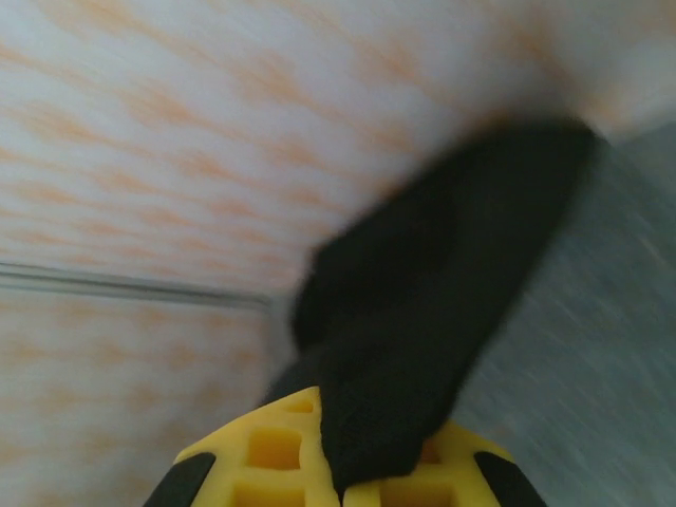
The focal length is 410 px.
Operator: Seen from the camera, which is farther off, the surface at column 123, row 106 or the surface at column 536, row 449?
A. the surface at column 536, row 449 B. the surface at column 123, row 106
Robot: A.
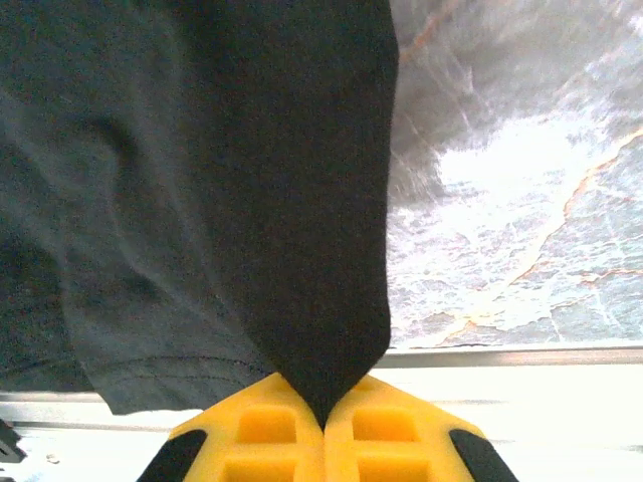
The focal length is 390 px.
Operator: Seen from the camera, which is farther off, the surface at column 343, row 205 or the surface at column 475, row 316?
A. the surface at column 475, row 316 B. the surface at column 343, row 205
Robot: A.
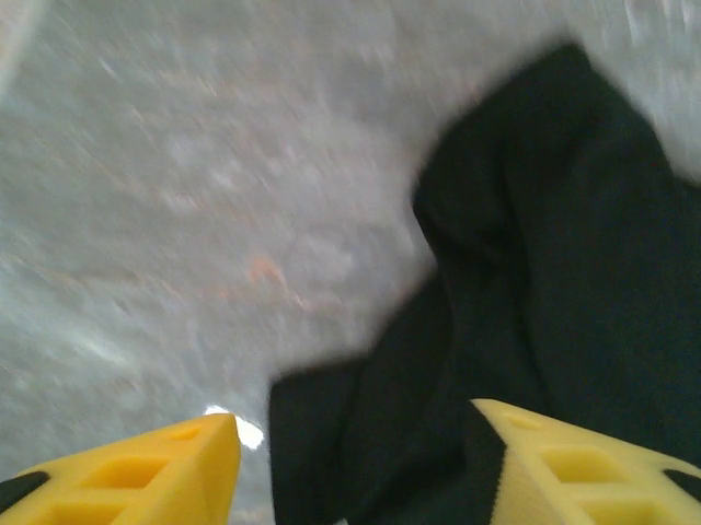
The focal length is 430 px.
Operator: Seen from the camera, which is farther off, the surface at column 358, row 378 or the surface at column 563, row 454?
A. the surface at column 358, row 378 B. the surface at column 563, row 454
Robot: A.
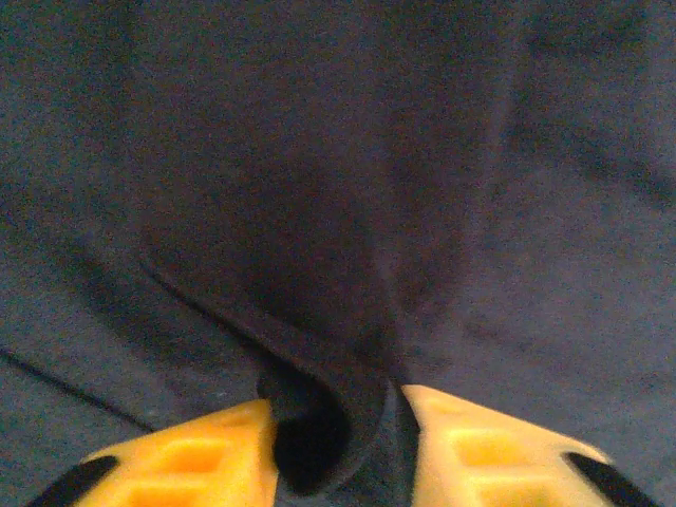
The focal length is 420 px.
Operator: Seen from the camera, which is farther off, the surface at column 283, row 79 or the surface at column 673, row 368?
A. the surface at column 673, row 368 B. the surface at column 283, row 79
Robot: A.
